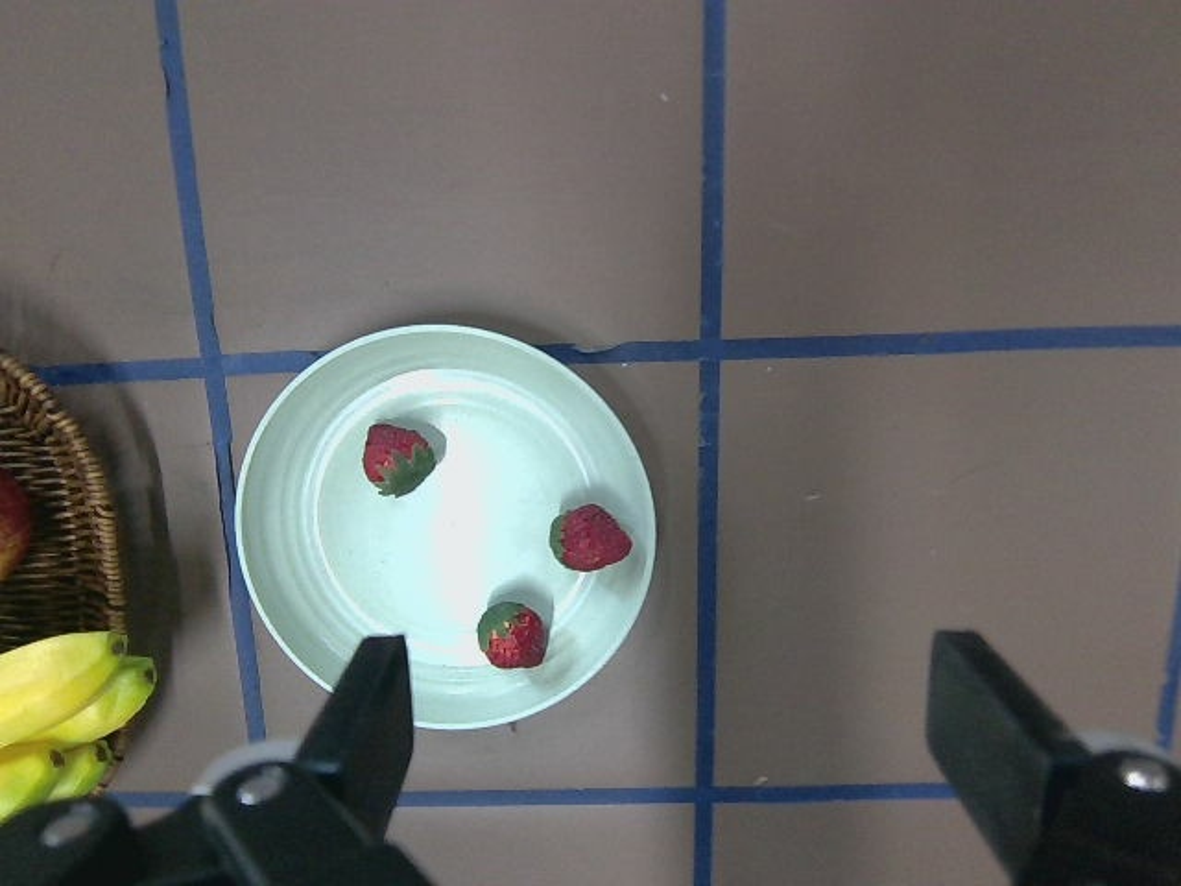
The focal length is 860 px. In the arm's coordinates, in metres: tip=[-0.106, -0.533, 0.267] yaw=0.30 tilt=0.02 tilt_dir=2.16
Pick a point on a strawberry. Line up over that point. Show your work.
Strawberry: pixel (399, 456)
Where the gripper would land: (644, 419)
Offset right in the picture ≈ -0.110 m
Offset up in the picture ≈ -0.011 m
Picture right, in the arm's axes = (cos(yaw), sin(yaw)) = (cos(0.30), sin(0.30)) = (0.955, 0.296)
Picture up, in the arm's axes = (-sin(yaw), cos(yaw)) = (-0.296, 0.955)
Move = offset right × picture right + offset up × picture up = -0.110 × (0.955, 0.296) + (-0.011) × (-0.296, 0.955) = (-0.102, -0.043) m
Goal = tip + move = (-0.106, -0.533) + (-0.102, -0.043) = (-0.208, -0.576) m
Distance to move = √((-0.102)² + (-0.043)²) = 0.111 m
Lined up before moving (within 0.02 m)? 0.111 ≥ 0.02, so no
